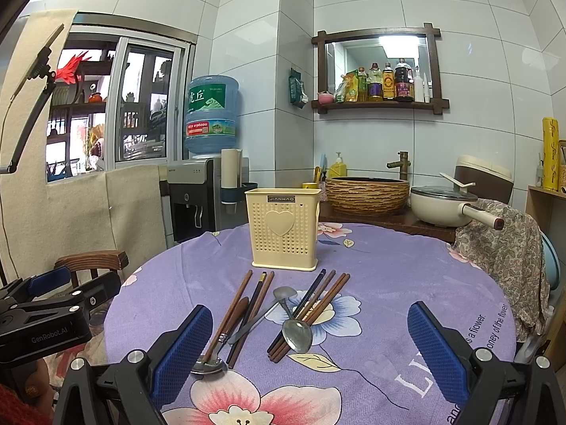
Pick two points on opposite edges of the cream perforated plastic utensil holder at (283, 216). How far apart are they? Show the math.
Physical span ≈ 13.2 cm
Edges: (249, 228), (317, 229)
Span in pixels = √((317 − 249)² + (229 − 228)²) = 68 px
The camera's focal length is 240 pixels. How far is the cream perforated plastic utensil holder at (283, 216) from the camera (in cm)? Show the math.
Distance from the camera = focal length × physical span ÷ span in pixels = 240 × 13.2 ÷ 68 = 46.6 cm
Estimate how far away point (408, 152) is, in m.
1.173
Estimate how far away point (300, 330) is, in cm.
28.4
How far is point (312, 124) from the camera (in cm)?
135.2
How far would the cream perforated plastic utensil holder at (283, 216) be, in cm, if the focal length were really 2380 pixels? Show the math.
Distance from the camera = focal length × physical span ÷ span in pixels = 2380 × 13.2 ÷ 68 = 462.0 cm
